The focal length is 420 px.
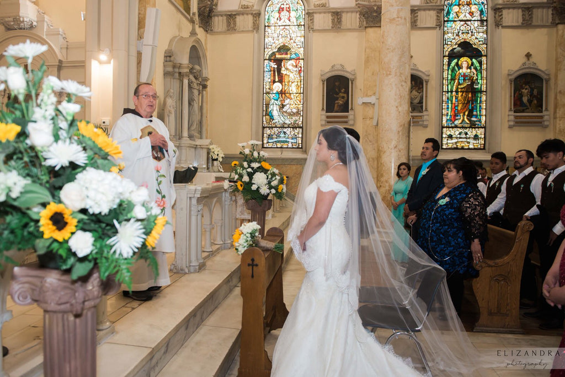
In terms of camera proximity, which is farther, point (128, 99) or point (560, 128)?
point (560, 128)

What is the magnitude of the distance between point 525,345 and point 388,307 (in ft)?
6.12

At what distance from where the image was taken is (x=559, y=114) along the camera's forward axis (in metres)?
12.0

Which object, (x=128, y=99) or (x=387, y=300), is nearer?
(x=387, y=300)

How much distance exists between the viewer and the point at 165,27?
33.5 feet

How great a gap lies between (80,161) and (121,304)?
2.71m

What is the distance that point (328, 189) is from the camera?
2.99m

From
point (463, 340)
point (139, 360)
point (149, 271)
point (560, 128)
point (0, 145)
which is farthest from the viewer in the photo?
point (560, 128)

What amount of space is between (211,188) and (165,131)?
1233mm

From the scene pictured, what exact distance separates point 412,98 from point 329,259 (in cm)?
1076

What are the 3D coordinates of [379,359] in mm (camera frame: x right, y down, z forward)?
(682, 1200, 2914)

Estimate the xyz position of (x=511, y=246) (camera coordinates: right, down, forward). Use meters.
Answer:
(2.44, 0.61, 4.44)

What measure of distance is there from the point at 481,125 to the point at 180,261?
449 inches

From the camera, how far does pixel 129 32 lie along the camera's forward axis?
25.7 feet

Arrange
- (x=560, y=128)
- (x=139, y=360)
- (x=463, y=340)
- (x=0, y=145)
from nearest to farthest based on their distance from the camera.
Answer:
(x=0, y=145), (x=139, y=360), (x=463, y=340), (x=560, y=128)

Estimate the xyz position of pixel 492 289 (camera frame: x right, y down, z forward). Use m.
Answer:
(2.19, 1.05, 4.33)

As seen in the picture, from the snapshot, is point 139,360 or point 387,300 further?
point 387,300

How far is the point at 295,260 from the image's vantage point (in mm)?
7434

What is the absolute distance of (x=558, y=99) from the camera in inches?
473

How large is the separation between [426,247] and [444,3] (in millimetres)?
11059

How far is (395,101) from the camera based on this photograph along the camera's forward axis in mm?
8453

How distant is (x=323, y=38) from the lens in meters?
13.0

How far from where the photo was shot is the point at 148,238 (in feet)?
4.70
